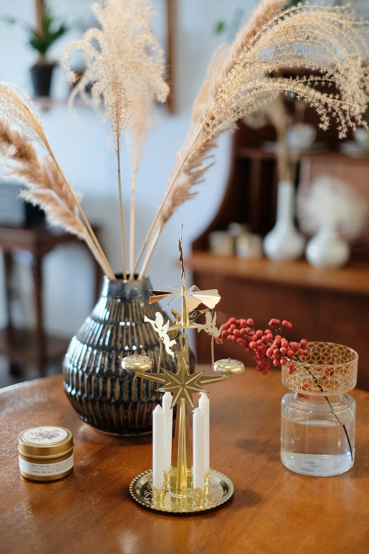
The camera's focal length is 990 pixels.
Compute the depth of the dark ceramic vase at x=106, y=356 in camera coordinates. Measure in centimetres. Round it.
=> 127 cm
Compute the depth of the gold candle tin in camera coordinates. Measure in centimetres. Round it.
=> 118 cm
Compute the depth of the glass jar vase at x=319, y=411 in camera coordinates. Measure in centimetres. Round it.
=> 121 cm
Compute the depth of the candle tin lid in camera coordinates. Measure in centimetres. Round it.
=> 119 cm
Compute the depth of the round white vase at x=284, y=228 in camera coordinates. Measure in centimetres. Round it.
=> 228 cm
